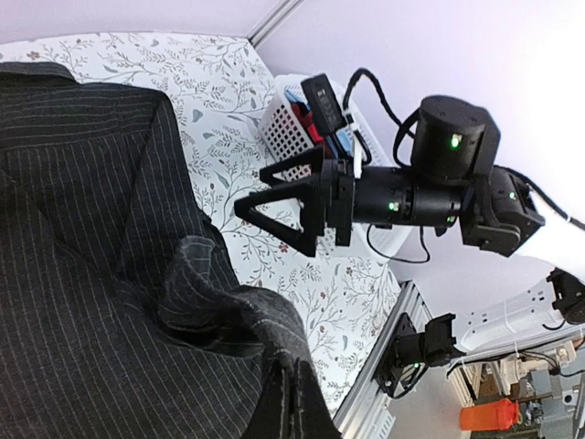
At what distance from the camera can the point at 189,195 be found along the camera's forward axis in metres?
0.36

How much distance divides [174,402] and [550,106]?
755mm

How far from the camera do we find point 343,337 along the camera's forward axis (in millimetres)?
490

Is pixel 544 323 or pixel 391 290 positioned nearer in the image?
pixel 544 323

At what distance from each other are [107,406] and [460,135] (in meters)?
0.38

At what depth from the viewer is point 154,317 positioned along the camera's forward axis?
290mm

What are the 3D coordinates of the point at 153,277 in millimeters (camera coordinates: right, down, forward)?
(-143, 65, 302)

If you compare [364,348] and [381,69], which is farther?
[381,69]

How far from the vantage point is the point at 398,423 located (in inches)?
19.41

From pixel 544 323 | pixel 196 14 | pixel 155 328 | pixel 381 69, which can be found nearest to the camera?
pixel 155 328

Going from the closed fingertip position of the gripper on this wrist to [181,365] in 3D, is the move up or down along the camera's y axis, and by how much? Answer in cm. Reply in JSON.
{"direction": "down", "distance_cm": 10.9}

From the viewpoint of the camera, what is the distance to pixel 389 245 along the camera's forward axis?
51.5 centimetres

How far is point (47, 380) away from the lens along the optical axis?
0.19m

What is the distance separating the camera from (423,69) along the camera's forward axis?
1.792 feet

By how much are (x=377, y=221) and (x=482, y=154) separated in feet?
0.36

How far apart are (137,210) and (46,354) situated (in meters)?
0.18

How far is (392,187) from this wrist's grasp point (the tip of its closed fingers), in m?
0.21

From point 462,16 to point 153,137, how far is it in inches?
23.43

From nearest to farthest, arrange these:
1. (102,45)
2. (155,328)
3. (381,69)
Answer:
(155,328) < (102,45) < (381,69)

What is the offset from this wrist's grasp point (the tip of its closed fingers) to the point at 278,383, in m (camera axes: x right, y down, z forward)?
(-0.003, -0.006, -0.017)

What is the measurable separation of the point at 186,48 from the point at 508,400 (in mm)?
1166

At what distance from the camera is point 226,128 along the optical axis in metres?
0.49

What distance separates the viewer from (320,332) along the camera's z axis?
460 mm

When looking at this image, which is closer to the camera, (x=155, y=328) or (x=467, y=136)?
(x=467, y=136)

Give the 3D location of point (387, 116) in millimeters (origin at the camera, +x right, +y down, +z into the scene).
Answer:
(210, -212, 627)

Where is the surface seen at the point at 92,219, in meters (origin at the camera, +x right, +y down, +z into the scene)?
(-0.211, 0.004, 0.290)

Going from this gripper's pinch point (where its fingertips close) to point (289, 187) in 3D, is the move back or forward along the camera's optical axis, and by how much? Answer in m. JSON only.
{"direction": "forward", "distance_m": 0.145}
